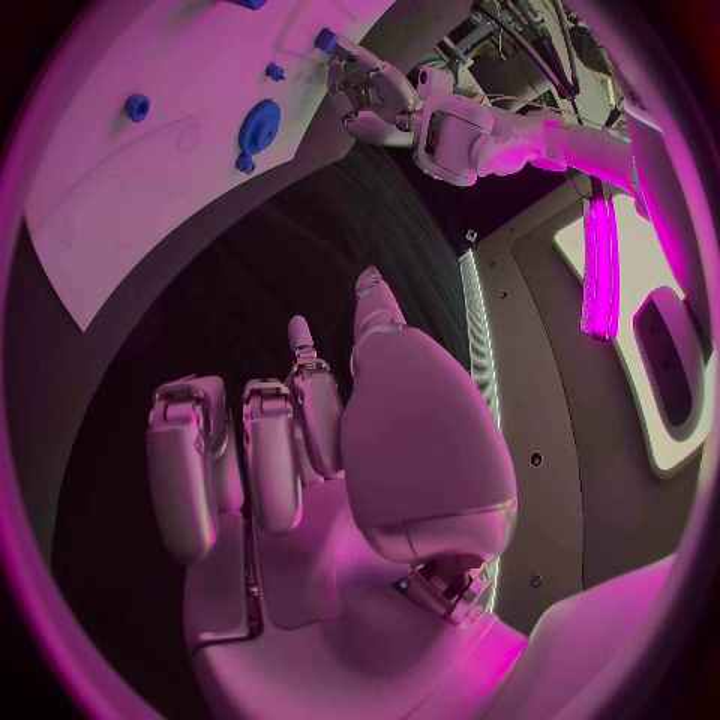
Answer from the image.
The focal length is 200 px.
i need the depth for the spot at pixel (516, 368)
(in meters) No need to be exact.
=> 1.3
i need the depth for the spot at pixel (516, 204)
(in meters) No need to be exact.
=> 1.8
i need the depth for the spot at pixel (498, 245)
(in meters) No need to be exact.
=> 2.0
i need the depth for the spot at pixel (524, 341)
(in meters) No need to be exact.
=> 1.3
